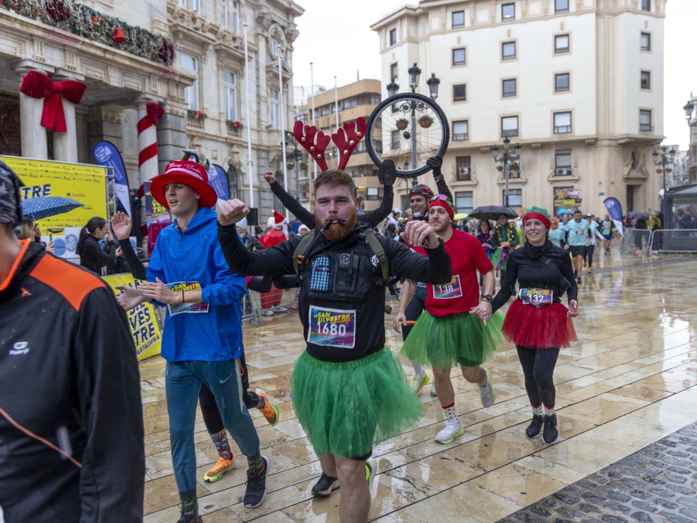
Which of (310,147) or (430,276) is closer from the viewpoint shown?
(430,276)

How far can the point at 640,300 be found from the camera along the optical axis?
40.1 feet

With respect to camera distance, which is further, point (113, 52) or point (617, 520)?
point (113, 52)

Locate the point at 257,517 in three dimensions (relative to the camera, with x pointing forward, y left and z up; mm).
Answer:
(3564, 595, -1670)

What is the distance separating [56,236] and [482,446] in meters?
7.49

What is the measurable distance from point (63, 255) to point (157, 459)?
5.65 metres

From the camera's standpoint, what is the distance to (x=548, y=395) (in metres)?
4.67

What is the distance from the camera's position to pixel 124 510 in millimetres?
1524

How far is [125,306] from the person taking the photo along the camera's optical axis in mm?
3281

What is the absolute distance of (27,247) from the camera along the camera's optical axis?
61.4 inches

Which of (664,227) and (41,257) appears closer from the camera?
(41,257)

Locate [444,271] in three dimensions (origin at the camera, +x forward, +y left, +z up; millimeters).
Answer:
(2813, -496, -52)

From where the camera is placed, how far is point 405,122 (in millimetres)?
9596

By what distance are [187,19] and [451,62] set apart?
2590 centimetres

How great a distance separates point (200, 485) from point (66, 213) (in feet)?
21.5

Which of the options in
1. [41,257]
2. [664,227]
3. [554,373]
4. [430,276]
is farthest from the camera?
[664,227]

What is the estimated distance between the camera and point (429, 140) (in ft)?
33.9

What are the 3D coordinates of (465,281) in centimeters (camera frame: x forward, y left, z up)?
(494, -107, -18)

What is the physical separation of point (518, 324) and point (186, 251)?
2958mm

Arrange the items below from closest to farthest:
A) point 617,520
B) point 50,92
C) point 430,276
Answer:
point 430,276, point 617,520, point 50,92

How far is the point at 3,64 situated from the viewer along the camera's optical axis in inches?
540

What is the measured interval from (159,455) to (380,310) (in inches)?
104

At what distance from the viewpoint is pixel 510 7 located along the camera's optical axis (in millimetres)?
41899
